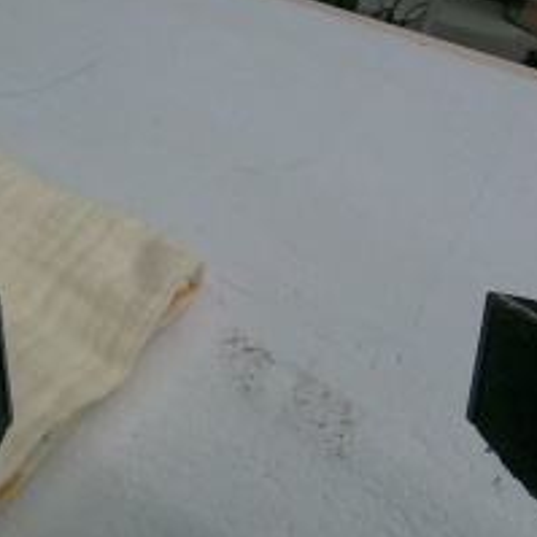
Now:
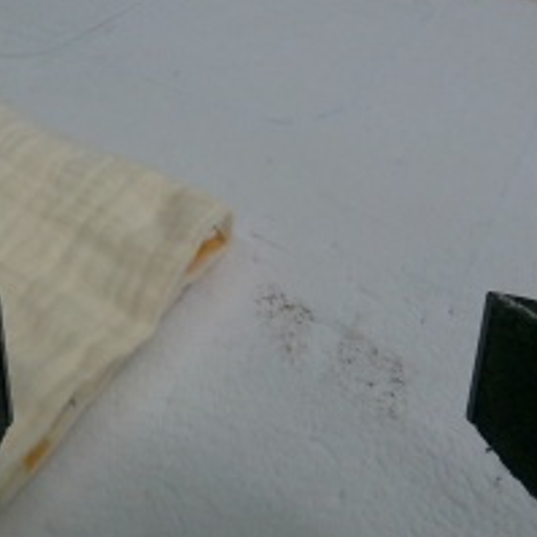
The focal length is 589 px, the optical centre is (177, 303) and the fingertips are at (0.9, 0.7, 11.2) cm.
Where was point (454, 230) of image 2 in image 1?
[405, 282]
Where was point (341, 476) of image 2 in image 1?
[290, 510]
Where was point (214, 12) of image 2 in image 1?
[194, 61]
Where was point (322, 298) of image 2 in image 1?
[281, 342]
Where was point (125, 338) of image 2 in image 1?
[99, 382]
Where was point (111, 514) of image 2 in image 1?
out of view
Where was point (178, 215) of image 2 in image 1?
[154, 265]
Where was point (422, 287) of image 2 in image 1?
[373, 334]
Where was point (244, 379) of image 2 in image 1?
[205, 417]
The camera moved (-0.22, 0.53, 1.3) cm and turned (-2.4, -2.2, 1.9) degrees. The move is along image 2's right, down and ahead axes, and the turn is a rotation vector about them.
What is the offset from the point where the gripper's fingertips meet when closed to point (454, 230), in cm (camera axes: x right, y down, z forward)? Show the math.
Match in image 1: (405, 282)
Lens distortion: small
Corrected for the turn = (405, 282) rotated by (2.4, 2.2, -1.9) degrees = (431, 249)
Disparity in x = 431 - 454 = -23 px
Pixels from centre = 431 - 177 = 254 px
Depth = (focal length * move right - pixels from centre * move ahead) / disparity = (589 * (-0.22) - 254 * 1.3) / (-23) = (-129.58 - 330.2) / (-23) = -459.78 / (-23) = 20.0 cm
Right of the camera = (x - centre x) * depth / focal length = (454 - 177) * 20.0 / 589 = 9.4 cm
Down from the camera = (y - centre y) * depth / focal length = (230 - 303) * 20.0 / 589 = -2.5 cm
Offset = (right, down, depth) - fingertips = (9.4, -2.5, 20.0) - (0.9, 0.7, 11.2) = (8.5, -3.2, 8.8) cm
Between the fingers? no
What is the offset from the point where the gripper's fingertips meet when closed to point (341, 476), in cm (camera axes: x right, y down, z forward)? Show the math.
Match in image 1: (290, 510)
Lens distortion: small
Corrected for the turn = (290, 510) rotated by (2.4, 2.2, -1.9) degrees = (318, 480)
Disparity in x = 318 - 341 = -23 px
Pixels from centre = 318 - 177 = 141 px
Depth = (focal length * move right - pixels from centre * move ahead) / disparity = (589 * (-0.22) - 141 * 1.3) / (-23) = (-129.58 - 183.3) / (-23) = -312.88 / (-23) = 13.6 cm
Right of the camera = (x - centre x) * depth / focal length = (341 - 177) * 13.6 / 589 = 3.8 cm
Down from the camera = (y - centre y) * depth / focal length = (476 - 303) * 13.6 / 589 = 4.0 cm
Offset = (right, down, depth) - fingertips = (3.8, 4.0, 13.6) - (0.9, 0.7, 11.2) = (2.9, 3.3, 2.4) cm
Between the fingers? no
